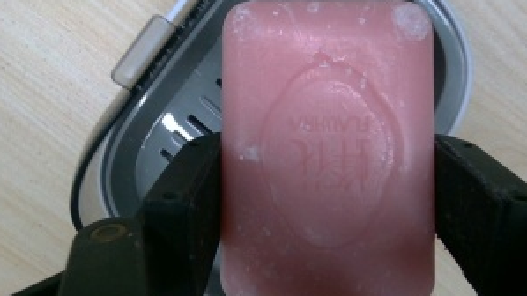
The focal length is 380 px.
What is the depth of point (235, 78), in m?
0.088
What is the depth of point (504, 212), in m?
0.068
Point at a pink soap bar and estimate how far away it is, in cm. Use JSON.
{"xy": [330, 221], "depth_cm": 8.7}
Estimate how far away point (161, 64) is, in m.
0.124
